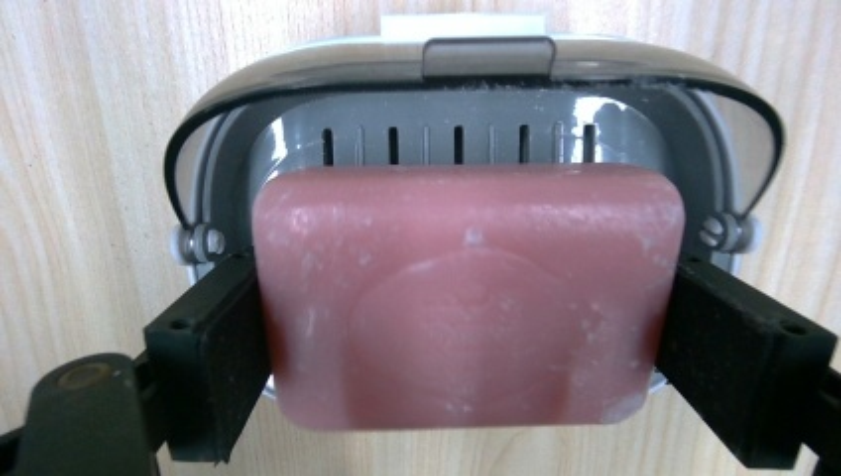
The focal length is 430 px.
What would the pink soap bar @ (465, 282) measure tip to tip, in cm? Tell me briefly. I'd say 7.3 cm.
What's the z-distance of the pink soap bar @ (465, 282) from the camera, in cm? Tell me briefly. 7.4 cm.
